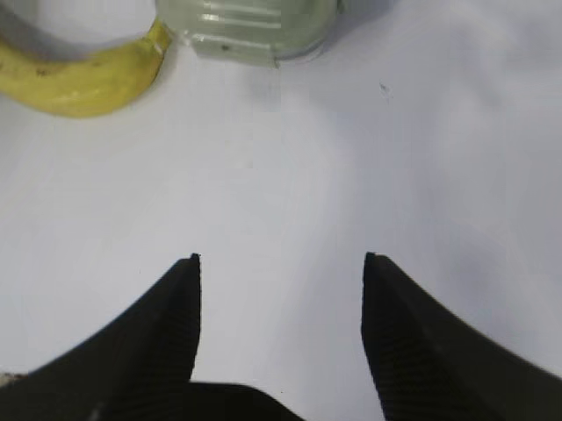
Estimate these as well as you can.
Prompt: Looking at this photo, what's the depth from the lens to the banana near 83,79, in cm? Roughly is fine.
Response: 27 centimetres

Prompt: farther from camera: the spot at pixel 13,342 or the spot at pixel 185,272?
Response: the spot at pixel 13,342

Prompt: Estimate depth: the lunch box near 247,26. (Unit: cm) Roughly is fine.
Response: 23 centimetres

